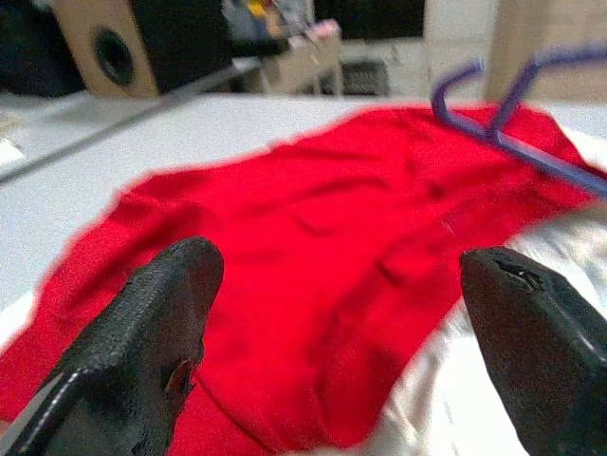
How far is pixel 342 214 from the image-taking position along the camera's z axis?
0.215m

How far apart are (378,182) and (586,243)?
12.0 cm

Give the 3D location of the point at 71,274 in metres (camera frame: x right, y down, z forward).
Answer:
(-0.105, 0.019, 0.169)

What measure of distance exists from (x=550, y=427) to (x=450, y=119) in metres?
0.167

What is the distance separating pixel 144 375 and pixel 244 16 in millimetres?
1119

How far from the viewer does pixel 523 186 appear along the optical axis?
0.223 metres

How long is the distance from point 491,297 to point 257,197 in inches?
6.84

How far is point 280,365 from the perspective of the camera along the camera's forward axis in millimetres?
138

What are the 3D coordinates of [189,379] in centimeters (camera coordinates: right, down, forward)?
(-2.6, 3.1, 8.1)

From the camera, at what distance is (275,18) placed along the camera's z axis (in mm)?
1109

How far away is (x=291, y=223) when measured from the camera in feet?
0.692

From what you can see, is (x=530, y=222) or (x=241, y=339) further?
(x=530, y=222)

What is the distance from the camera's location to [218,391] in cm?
13.5

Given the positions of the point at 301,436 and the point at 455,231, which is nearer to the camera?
the point at 301,436

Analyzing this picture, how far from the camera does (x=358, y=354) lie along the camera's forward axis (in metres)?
0.144

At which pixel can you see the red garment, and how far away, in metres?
[303, 267], 0.178 metres

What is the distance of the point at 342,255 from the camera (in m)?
0.182

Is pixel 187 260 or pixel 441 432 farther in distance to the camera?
pixel 441 432
